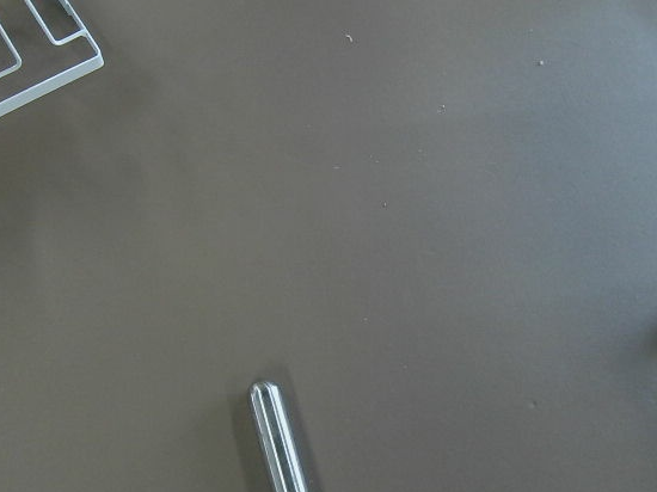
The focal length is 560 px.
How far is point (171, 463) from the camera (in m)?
0.38
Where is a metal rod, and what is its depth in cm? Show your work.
Location: (272, 426)
Endpoints: (267, 464), (298, 455)
Span in the image = sqrt((298 - 267)^2 + (464 - 455)^2) = 32 px
Physical span ≈ 2.2 cm
Distance from the camera = focal length * physical span / span in the image = 560 * 2.2 / 32 = 38.5 cm
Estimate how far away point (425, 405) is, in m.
0.41
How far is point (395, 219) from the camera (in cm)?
44.4
